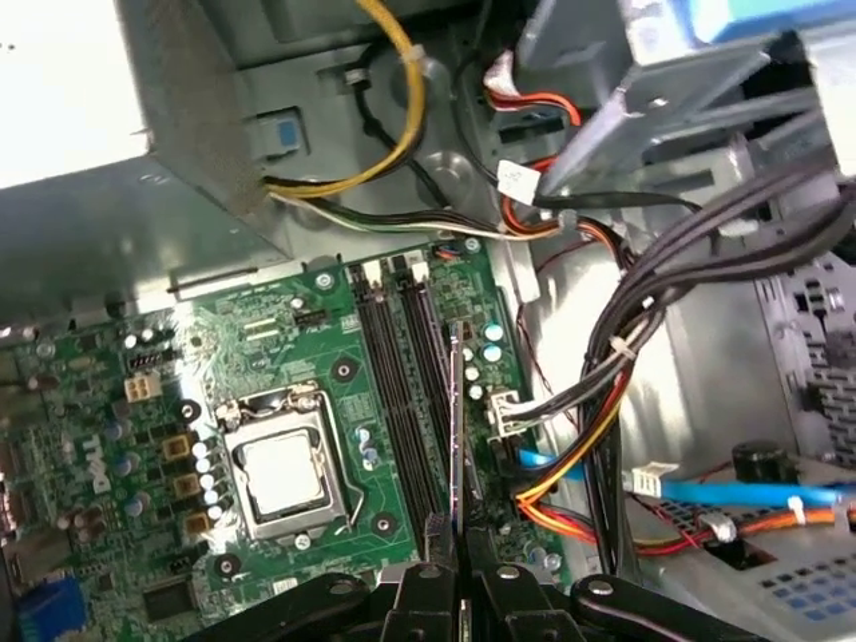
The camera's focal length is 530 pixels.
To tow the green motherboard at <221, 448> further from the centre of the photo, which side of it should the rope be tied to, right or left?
Left.
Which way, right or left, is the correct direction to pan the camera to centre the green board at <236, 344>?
Left.
